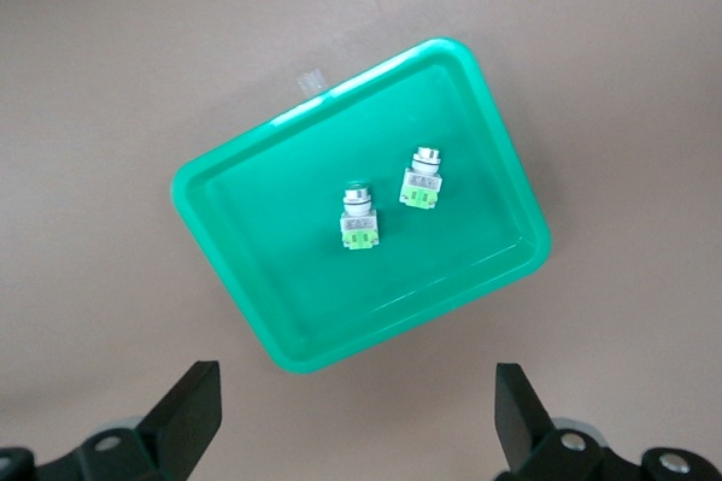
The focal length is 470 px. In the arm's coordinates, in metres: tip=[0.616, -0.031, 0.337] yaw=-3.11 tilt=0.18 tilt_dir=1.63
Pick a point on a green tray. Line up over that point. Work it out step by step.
Green tray: pixel (266, 263)
Going straight down, the gripper lands at: (378, 170)
Offset right in the picture ≈ -0.125 m
Offset up in the picture ≈ -0.103 m
Picture right, in the arm's axes = (cos(yaw), sin(yaw)) = (cos(-3.11), sin(-3.11)) = (-1.000, -0.032)
Picture up, in the arm's axes = (-sin(yaw), cos(yaw)) = (0.032, -1.000)
Move = offset right * picture right + offset up * picture up = -0.125 * (-1.000, -0.032) + (-0.103) * (0.032, -1.000) = (0.122, 0.107) m
Target = tip + move = (0.616, -0.031) + (0.122, 0.107) = (0.738, 0.076) m
Length of the move = sqrt(0.122^2 + 0.107^2) = 0.162 m
Lined up already (within 0.02 m)? 0.162 >= 0.02, so no
